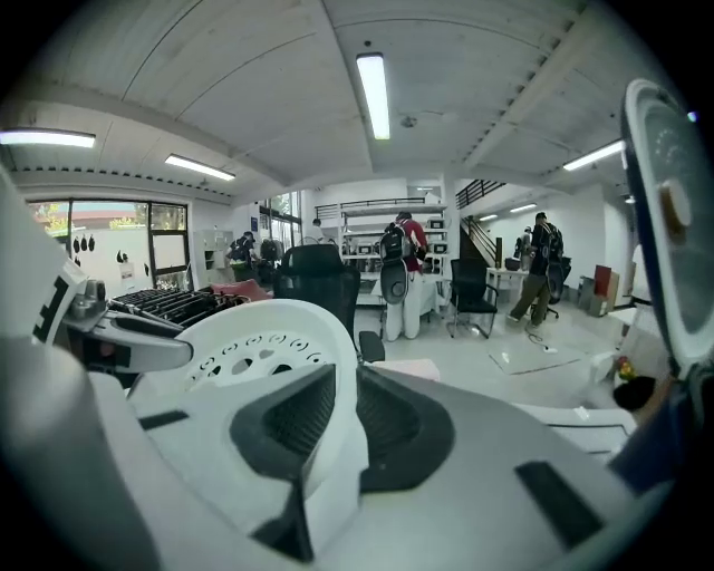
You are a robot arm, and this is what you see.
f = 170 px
The spot at (398, 153) or the spot at (478, 287), which one's closer? Reply in plain English.
The spot at (478, 287) is closer to the camera.
Distance between the spot at (289, 162) and the spot at (314, 245) please
Reply in plain English.
Close to 2.75 m.
How far back from the lens is the spot at (362, 171)? Reply in plain English.
It's 3.00 m away.
From this vantage point, how far off is the spot at (296, 265)? Reply in plain English.
Approximately 0.91 m.
Guess how far the spot at (314, 245) is from the lens. Reply in plain English.
Roughly 0.92 m.
The spot at (362, 171) to the spot at (296, 265), how far? Reply in plain English.
I'd say 3.09 m.
